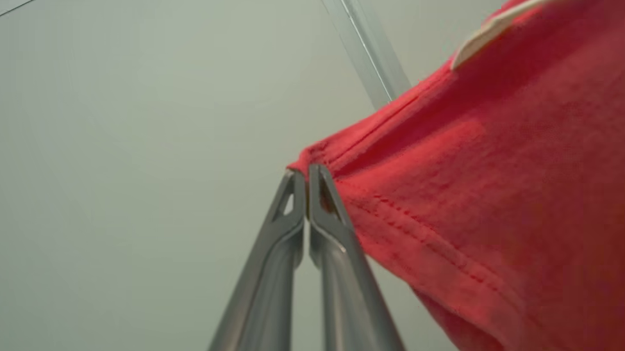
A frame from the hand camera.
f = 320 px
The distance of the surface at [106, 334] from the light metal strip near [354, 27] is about 62.6 cm.
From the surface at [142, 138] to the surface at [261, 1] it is 28.5 cm.
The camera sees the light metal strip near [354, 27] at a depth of 50.0 cm.
